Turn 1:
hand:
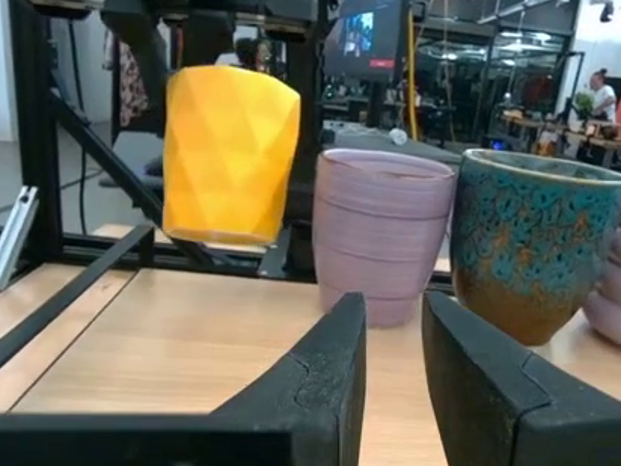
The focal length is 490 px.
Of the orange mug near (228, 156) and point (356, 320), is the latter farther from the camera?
No
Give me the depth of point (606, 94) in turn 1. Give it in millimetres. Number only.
4171
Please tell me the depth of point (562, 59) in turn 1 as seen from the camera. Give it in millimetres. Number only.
4378
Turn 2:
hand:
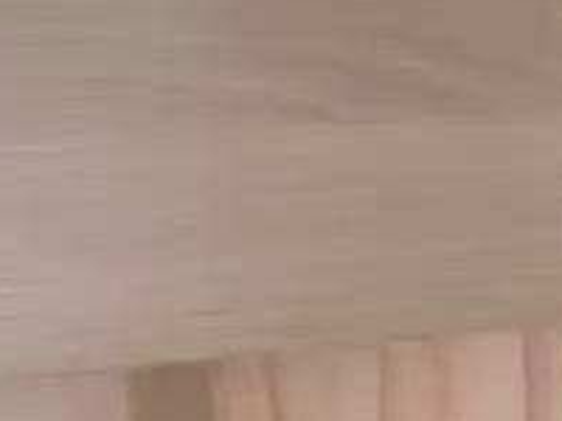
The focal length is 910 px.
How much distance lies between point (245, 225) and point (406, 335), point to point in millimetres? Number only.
42
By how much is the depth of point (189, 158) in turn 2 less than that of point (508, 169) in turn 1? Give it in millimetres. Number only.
57
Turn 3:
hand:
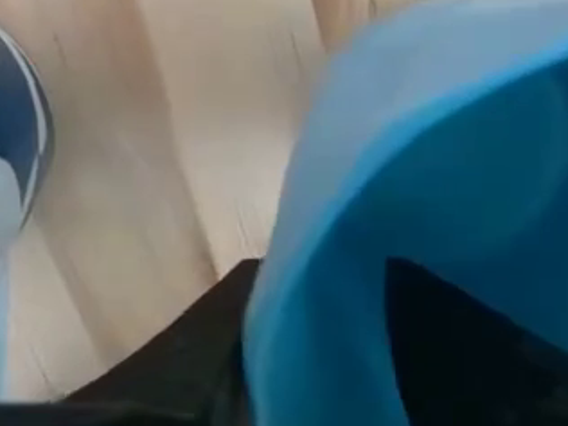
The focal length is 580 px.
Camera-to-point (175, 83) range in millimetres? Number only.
151
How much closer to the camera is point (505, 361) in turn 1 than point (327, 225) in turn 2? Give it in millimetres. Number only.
134
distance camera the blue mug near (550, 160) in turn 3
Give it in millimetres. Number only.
150
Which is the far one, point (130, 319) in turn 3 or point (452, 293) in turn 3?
point (130, 319) in turn 3
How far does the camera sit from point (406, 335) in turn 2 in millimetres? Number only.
203
